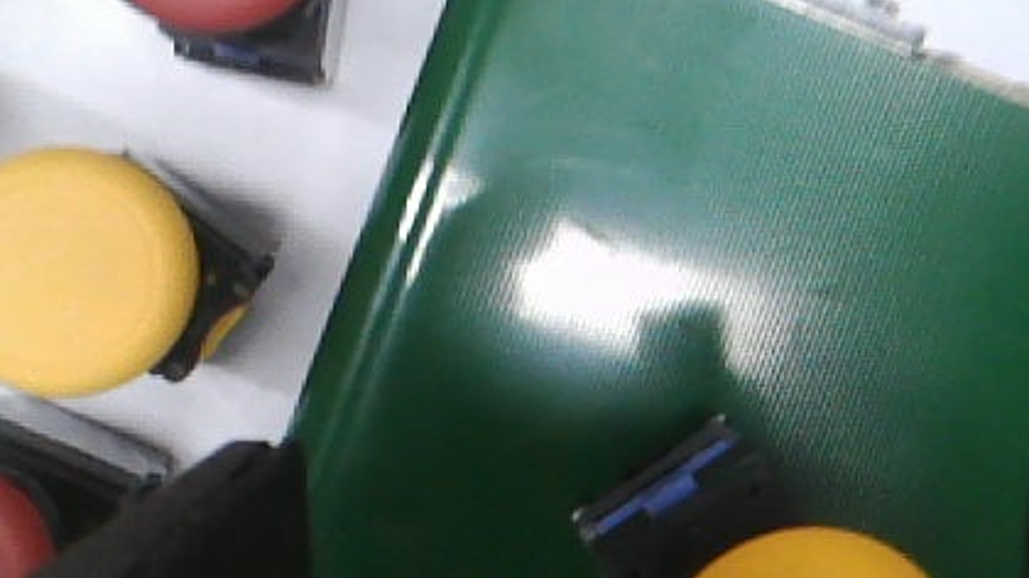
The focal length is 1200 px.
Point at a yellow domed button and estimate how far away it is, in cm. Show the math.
Location: (67, 268)
Opposite edges: (13, 387), (154, 172)
Size in the image = √((154 - 13)² + (387 - 172)²) = 257 px
Real size ≈ 3.9 cm
Distance from the camera = focal length × real size / size in the image = 1200 × 3.9 / 257 = 18.2 cm
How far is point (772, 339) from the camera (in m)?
0.21
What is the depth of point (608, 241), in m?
0.20
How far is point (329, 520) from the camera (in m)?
0.20
